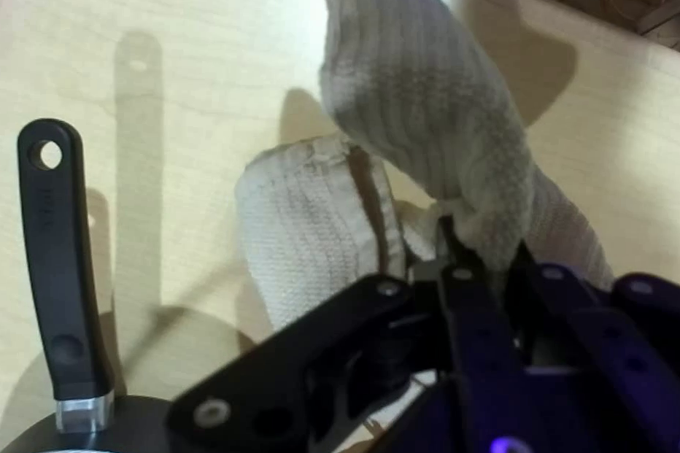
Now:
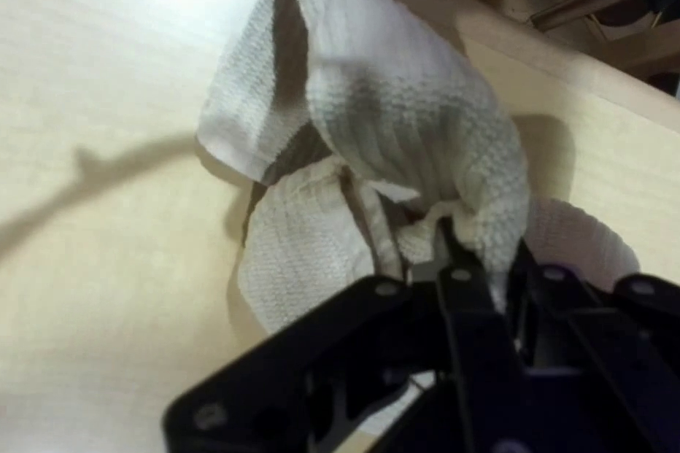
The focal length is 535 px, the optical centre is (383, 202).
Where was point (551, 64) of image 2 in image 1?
[610, 42]
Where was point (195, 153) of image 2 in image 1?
hidden
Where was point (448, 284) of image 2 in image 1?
on the gripper
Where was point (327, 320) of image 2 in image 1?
on the gripper
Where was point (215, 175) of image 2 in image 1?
hidden
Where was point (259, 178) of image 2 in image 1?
hidden
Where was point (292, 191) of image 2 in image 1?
moved
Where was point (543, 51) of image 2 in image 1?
[605, 33]
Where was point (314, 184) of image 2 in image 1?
moved
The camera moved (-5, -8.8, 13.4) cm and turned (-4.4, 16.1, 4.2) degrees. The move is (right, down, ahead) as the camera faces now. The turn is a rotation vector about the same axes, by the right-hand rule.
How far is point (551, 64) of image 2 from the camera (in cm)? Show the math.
Same point in image 1: (610, 42)
Lens distortion: small
Corrected for the turn = (610, 42) rotated by (4.4, -16.1, -4.2) degrees = (438, -1)
Parallax in x = 438 - 551 = -113 px
Pixels from centre = 438 - 383 = 55 px
Depth = (focal length × move right - pixels from centre × move ahead) / parallax = (535 × (-5) - 55 × 13.4) / (-113) = (-2675 - 737) / (-113) = -3412 / (-113) = 30.2 cm
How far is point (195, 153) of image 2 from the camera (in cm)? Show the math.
Same point in image 1: hidden, so can't triangulate
Depth ≈ 23.5 cm
